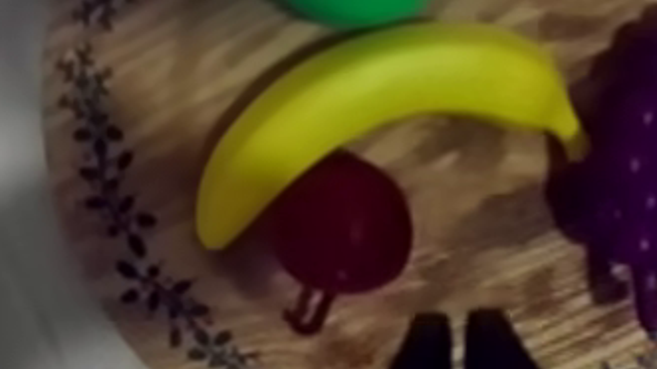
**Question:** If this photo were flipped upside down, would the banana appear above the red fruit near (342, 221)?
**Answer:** no

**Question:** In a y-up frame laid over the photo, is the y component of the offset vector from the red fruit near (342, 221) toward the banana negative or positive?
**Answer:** positive

